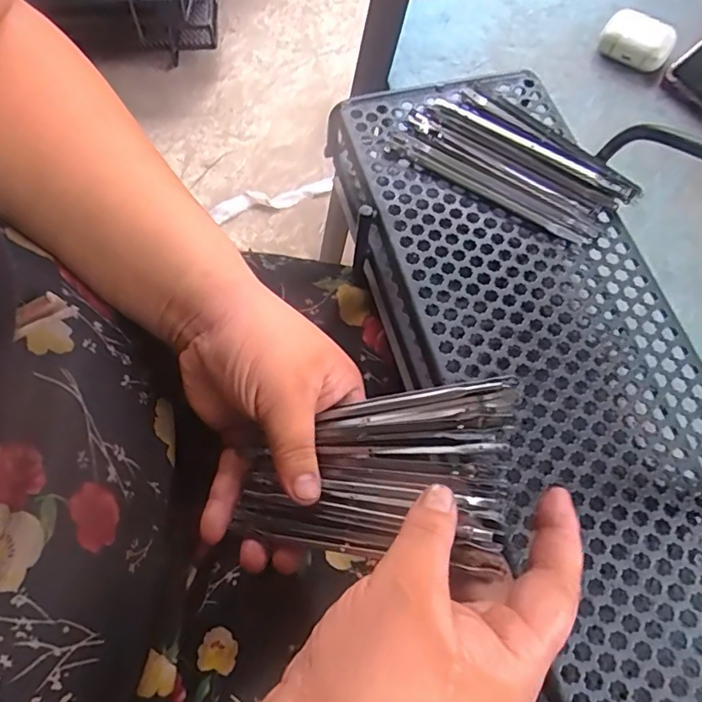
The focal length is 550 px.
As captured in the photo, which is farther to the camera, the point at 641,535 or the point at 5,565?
the point at 641,535

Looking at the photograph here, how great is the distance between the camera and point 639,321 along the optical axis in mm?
321

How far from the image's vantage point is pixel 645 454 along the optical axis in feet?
0.936

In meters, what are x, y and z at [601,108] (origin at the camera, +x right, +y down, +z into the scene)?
(0.218, -0.209, 0.514)

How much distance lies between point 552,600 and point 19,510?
219 mm

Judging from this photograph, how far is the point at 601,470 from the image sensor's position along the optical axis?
0.280m

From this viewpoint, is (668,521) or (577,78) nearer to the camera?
(668,521)

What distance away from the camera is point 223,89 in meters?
1.112

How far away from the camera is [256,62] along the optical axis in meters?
1.135

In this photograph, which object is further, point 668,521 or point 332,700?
point 668,521

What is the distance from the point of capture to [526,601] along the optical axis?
200mm

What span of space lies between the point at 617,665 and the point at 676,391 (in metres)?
0.145

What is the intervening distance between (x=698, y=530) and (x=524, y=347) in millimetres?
123

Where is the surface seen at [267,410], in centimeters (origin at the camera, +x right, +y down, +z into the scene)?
(-4.0, 3.0, 25.7)

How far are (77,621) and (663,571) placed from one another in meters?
0.271

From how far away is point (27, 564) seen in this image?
21.6 centimetres

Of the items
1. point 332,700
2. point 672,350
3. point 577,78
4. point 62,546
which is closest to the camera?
point 332,700

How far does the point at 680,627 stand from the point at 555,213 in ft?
0.762

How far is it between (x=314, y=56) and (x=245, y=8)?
0.190 metres

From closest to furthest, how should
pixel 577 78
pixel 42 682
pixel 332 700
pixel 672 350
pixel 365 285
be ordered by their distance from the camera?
1. pixel 332 700
2. pixel 42 682
3. pixel 672 350
4. pixel 365 285
5. pixel 577 78

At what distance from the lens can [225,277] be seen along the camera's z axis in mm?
282

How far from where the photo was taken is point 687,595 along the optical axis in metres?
0.254

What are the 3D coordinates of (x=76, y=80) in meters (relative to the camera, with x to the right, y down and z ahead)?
(-0.151, -0.146, 0.310)
